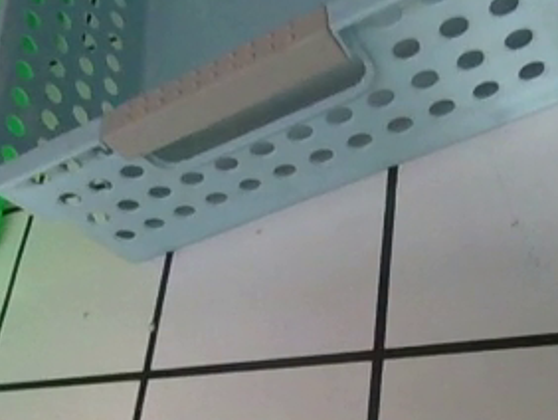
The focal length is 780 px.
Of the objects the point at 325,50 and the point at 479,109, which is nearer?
the point at 325,50

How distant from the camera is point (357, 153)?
278mm

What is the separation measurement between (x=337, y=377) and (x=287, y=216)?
0.241ft

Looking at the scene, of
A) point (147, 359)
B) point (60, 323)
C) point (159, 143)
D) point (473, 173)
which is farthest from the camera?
point (60, 323)

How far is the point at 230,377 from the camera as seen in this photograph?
27.9 cm

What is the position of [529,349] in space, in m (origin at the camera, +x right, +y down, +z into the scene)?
(0.073, 0.041, 0.226)

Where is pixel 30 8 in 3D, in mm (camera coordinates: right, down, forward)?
(-104, -83, 341)

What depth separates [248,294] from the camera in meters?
0.294

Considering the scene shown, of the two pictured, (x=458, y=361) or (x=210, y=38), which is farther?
(x=210, y=38)

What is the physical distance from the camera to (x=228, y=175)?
0.283 meters

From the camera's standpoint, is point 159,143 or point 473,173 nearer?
point 159,143

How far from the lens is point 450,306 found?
9.75 inches

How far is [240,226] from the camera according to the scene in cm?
31.5

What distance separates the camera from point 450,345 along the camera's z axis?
240mm

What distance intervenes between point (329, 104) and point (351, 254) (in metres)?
0.056

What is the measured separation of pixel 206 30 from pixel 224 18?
1.0 cm

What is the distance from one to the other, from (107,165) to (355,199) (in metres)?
0.090

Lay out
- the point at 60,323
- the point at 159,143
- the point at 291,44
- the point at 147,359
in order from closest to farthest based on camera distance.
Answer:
the point at 291,44 < the point at 159,143 < the point at 147,359 < the point at 60,323

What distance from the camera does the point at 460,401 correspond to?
22.9 centimetres

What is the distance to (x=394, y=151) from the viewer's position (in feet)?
0.914

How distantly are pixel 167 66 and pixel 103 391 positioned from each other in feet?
0.539

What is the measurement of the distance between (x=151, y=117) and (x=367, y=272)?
0.296 feet

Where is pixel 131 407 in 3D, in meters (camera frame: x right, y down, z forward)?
(-0.057, 0.076, 0.296)
